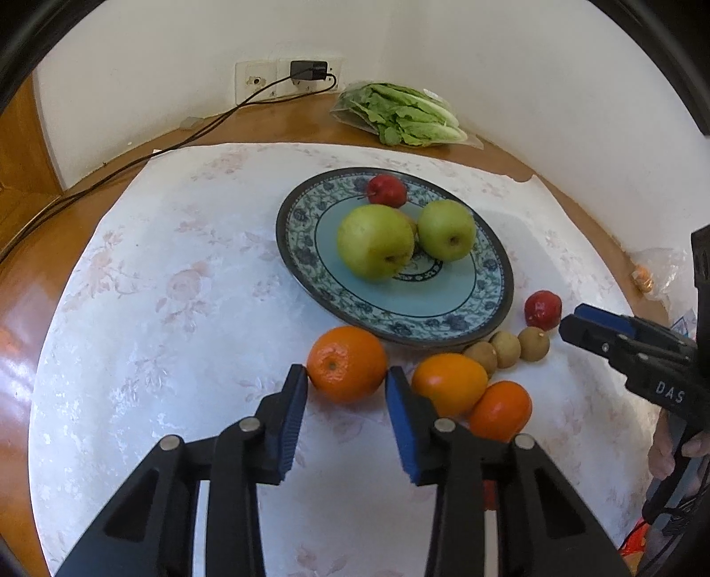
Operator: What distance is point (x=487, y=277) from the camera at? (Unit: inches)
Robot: Looks like 7.2 in.
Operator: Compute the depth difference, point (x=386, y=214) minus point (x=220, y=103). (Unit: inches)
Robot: Approximately -7.8 in.
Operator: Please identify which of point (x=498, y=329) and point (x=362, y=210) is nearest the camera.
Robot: Closer: point (x=362, y=210)
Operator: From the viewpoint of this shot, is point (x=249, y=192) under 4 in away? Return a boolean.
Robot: False
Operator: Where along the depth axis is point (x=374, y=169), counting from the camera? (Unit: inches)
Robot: The depth is 8.9 in.
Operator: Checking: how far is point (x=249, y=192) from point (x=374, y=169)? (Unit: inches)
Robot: It's about 4.5 in.
